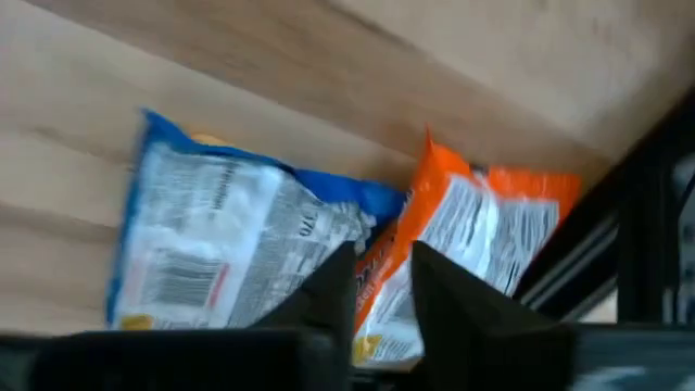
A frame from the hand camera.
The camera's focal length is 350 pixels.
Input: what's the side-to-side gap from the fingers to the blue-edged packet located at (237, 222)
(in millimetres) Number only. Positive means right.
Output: -58
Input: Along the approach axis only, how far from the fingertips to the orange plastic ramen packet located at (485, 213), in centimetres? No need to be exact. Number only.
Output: 6
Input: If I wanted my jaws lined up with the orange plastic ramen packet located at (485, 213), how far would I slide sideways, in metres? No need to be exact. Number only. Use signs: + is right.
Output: 0.05
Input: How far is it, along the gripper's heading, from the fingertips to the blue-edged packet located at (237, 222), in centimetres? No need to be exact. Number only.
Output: 3
